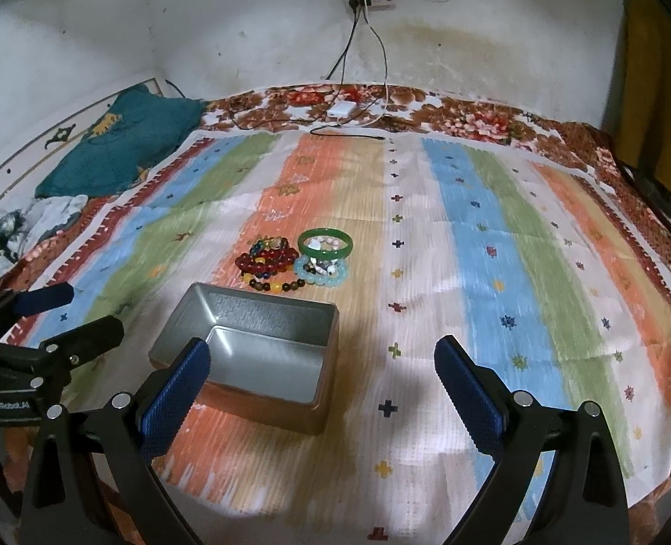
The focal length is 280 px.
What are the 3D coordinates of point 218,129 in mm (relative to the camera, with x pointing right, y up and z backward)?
(-382, 469, -782)

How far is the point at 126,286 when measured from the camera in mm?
322

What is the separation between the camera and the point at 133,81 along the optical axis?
74.1 cm

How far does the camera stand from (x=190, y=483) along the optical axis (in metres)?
0.155

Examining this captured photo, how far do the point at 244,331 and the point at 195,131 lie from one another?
2.609 ft

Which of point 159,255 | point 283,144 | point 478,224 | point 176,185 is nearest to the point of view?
point 159,255

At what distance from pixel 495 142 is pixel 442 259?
0.626 metres

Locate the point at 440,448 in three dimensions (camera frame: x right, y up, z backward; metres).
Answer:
(0.088, -0.145, -0.189)

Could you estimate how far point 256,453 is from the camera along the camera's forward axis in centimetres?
18.7

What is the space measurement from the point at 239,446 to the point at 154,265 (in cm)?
29.1

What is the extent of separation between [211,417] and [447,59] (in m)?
1.175

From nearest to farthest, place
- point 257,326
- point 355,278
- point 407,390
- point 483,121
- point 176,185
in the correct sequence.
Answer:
point 407,390 < point 257,326 < point 355,278 < point 176,185 < point 483,121

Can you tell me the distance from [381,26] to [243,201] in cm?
85.7

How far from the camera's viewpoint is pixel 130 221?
0.442 metres

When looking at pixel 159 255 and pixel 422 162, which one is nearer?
pixel 159 255

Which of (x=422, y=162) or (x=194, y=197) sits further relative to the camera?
(x=422, y=162)

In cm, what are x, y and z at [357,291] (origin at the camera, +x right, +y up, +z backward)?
(2.5, -2.1, -32.2)

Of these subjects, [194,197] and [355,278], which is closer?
[355,278]

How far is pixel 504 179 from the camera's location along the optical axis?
53.4 cm

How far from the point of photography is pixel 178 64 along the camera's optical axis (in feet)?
2.809

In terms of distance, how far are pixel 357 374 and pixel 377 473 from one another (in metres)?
0.094

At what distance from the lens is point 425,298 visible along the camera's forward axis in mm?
310

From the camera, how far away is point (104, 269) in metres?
0.348
